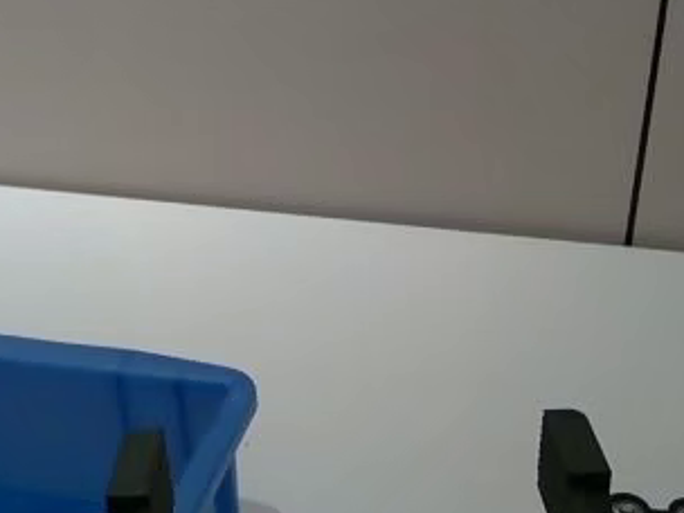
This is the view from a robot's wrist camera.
* **greater camera distance (the surface at x=500, y=349, the surface at x=154, y=21):** The surface at x=154, y=21
* **greater camera distance (the surface at x=32, y=316, the surface at x=660, y=442):** The surface at x=32, y=316
* **the surface at x=293, y=388 distance from lens:** 43.2 centimetres
* **the surface at x=568, y=352 camera depth:** 45.5 centimetres
* **the surface at x=336, y=334 depth estimate:** 47.0 centimetres
